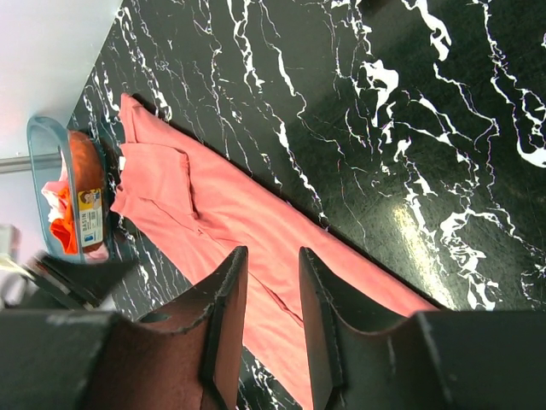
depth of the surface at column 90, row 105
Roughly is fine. 27 inches
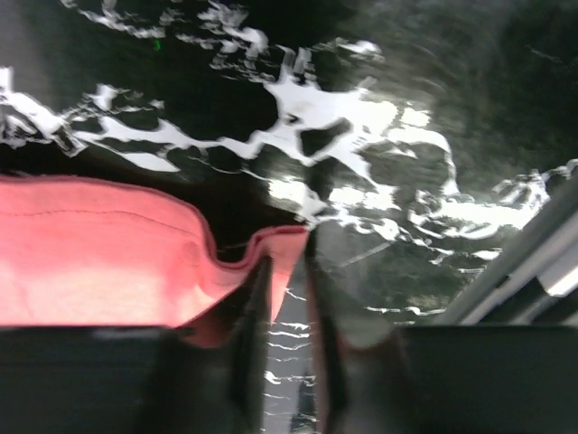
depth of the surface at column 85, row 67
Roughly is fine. 4 inches
